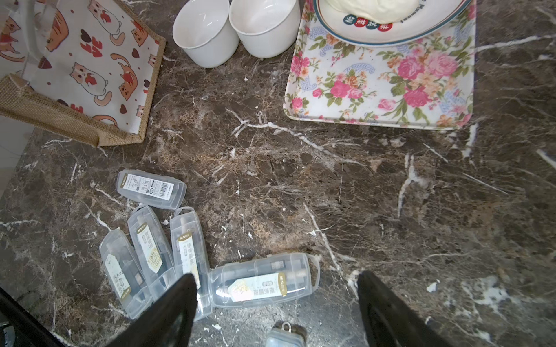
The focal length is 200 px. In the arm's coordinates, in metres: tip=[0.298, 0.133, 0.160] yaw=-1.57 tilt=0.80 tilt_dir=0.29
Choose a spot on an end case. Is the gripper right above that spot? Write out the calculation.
End case: pixel (262, 284)
Where the gripper would land: (313, 255)
Error right in the image ≈ -0.060 m
Error up in the image ≈ -0.031 m
Image right, in the arm's axes = (cos(yaw), sin(yaw)) = (cos(-1.57), sin(-1.57)) = (0.001, -1.000)
Image up, in the arm's axes = (-sin(yaw), cos(yaw)) = (1.000, 0.001)
Move = error right × image right + error up × image up = -0.060 × (0.001, -1.000) + (-0.031) × (1.000, 0.001) = (-0.031, 0.060) m
New position = tip + move = (0.298, 0.133) + (-0.031, 0.060) = (0.267, 0.193) m
Distance to move = √((-0.031)² + 0.060²) = 0.068 m
Lined up (within 0.02 m)? 0.068 ≥ 0.02, so no
